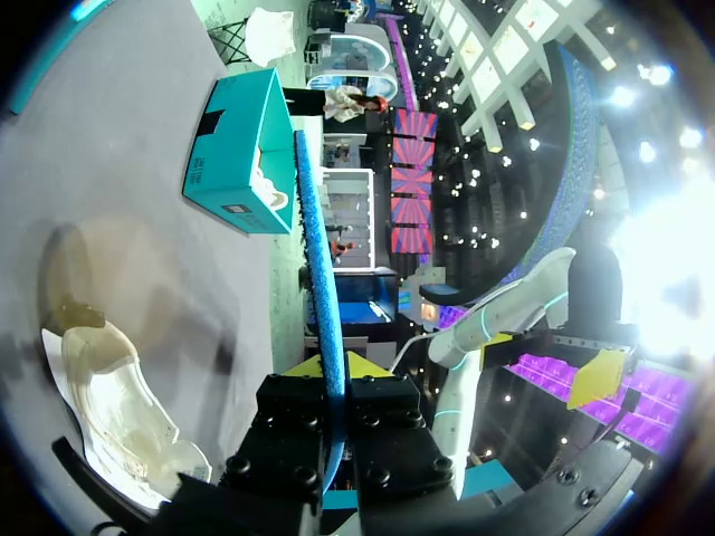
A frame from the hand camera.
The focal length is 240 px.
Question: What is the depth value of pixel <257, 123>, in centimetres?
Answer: About 33.6 cm

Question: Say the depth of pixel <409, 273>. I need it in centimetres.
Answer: About 696.6 cm

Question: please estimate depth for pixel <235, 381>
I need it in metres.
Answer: About 0.525 m

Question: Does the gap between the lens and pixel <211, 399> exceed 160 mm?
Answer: Yep

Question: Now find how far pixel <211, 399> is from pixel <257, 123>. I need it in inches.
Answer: About 22.0 in

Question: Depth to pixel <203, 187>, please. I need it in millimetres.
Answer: About 329 mm

